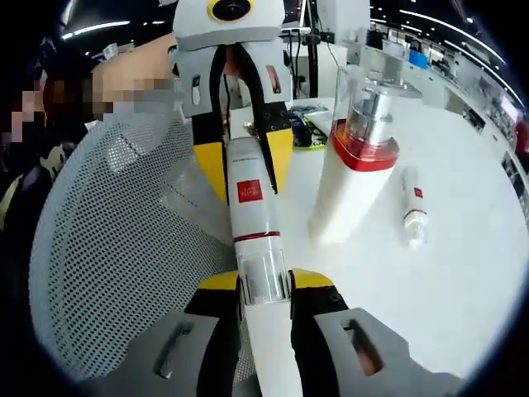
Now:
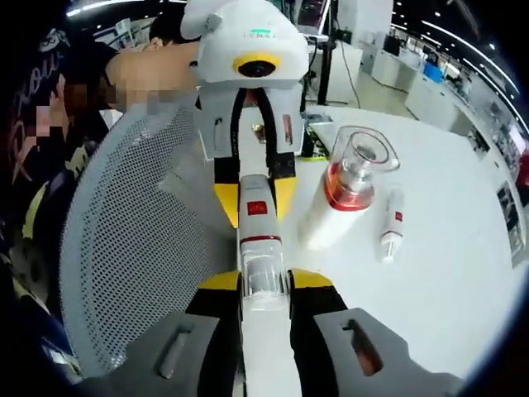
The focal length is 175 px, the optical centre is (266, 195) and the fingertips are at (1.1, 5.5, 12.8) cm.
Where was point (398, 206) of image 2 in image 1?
[415, 183]
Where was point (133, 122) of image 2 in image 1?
[114, 123]
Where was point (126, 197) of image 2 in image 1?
[108, 200]
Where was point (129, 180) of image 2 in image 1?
[111, 182]
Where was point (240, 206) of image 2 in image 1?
[229, 184]
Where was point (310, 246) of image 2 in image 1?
[323, 240]
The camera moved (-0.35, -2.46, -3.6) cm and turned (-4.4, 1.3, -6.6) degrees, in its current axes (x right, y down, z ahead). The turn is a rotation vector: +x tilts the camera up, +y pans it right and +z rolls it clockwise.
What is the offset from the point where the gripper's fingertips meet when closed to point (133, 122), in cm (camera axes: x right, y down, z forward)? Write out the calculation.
Match in image 1: (114, 123)
Lens distortion: too large to triangulate
Estimated depth ≈ 15.5 cm
Right of the camera ≈ -16.3 cm
Down from the camera ≈ -8.9 cm
Offset = (right, down, depth) - fingertips = (-16.3, -8.9, 15.5) - (1.1, 5.5, 12.8) = (-17.4, -14.4, 2.7) cm
Between the fingers? no
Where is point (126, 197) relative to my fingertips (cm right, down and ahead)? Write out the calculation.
Match in image 1: (108, 200)
Lens distortion: too large to triangulate
Estimated depth ≈ 14.1 cm
Right of the camera ≈ -14.6 cm
Down from the camera ≈ 0.2 cm
Offset = (right, down, depth) - fingertips = (-14.6, 0.2, 14.1) - (1.1, 5.5, 12.8) = (-15.7, -5.3, 1.3) cm
Between the fingers? no
